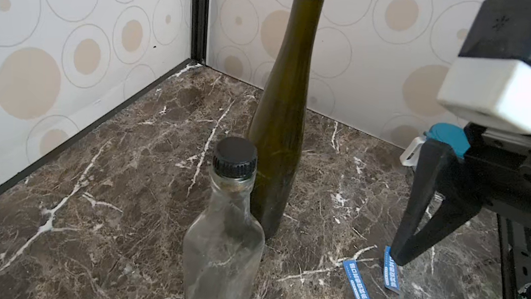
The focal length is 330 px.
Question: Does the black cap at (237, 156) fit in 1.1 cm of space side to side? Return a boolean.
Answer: False

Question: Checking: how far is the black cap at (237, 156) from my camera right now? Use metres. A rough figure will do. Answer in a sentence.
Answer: The depth of the black cap at (237, 156) is 0.20 m.

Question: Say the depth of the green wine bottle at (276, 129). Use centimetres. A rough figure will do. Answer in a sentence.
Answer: From where the picture was taken, the green wine bottle at (276, 129) is about 37 cm away.

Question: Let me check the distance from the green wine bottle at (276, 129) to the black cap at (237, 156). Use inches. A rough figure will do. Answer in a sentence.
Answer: In the real scene, the green wine bottle at (276, 129) and the black cap at (237, 156) are separated by 7 in, point to point.

